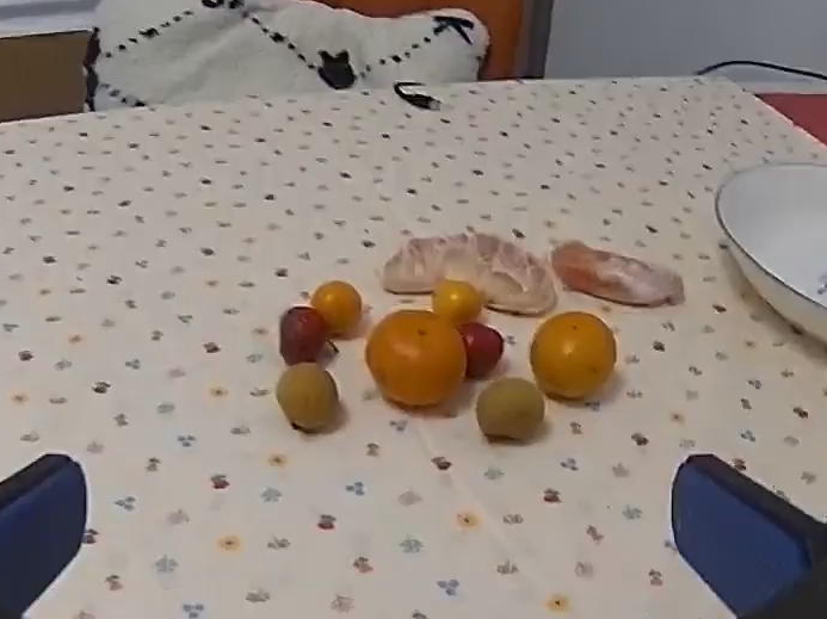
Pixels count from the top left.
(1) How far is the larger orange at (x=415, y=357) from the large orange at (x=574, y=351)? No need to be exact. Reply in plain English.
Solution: Best guess: 70mm.
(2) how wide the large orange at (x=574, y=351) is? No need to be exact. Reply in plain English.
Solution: About 38mm.
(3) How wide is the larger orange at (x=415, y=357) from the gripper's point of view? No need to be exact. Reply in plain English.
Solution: It's about 41mm across.
